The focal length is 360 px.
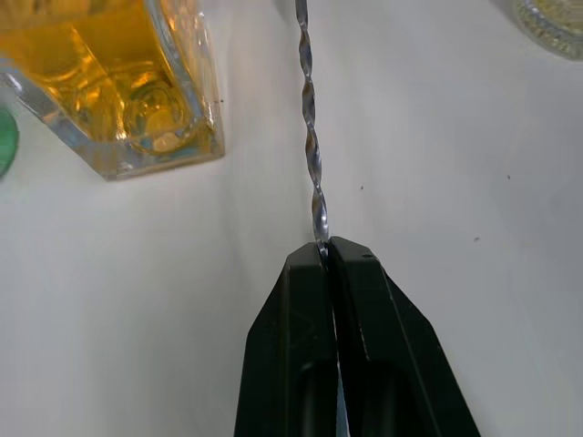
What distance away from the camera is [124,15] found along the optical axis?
0.100 metres

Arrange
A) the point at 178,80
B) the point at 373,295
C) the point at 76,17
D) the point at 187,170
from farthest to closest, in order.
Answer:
the point at 187,170 > the point at 178,80 > the point at 76,17 > the point at 373,295

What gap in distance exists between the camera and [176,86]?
0.124m

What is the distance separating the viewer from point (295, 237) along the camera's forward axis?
134mm

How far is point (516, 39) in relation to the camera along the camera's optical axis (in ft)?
0.558

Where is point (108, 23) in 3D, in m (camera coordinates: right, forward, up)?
(-0.051, 0.101, 0.055)

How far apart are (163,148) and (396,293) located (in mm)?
110

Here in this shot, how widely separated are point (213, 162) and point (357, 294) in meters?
0.102

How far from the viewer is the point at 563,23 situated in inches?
6.09

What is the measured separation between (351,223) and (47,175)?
132mm

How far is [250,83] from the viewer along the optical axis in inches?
6.66

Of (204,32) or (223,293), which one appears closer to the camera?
(223,293)

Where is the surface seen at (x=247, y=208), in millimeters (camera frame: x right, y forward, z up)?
(-17, 142, 4)

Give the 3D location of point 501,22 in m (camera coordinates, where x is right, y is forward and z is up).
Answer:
(0.104, 0.175, 0.096)

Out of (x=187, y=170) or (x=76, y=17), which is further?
(x=187, y=170)

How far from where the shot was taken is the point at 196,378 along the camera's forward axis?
11.6 cm

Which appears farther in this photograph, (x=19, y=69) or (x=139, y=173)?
(x=139, y=173)

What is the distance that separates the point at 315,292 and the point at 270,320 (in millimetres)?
10

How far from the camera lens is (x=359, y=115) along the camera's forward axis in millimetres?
155

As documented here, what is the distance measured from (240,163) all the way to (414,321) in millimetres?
104

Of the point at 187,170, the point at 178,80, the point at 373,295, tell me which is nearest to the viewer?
the point at 373,295

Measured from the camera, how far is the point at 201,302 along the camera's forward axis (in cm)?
12.7

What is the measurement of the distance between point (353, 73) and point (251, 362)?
14.3 cm
